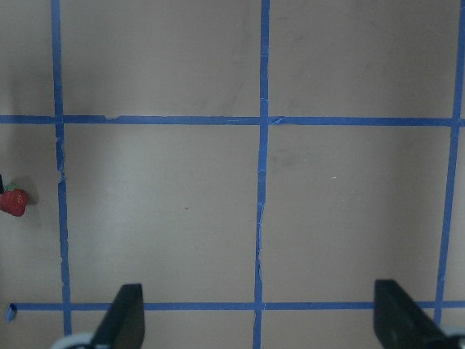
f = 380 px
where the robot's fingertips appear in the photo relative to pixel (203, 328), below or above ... above
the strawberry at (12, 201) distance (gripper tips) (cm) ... 37
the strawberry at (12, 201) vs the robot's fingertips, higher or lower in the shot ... higher
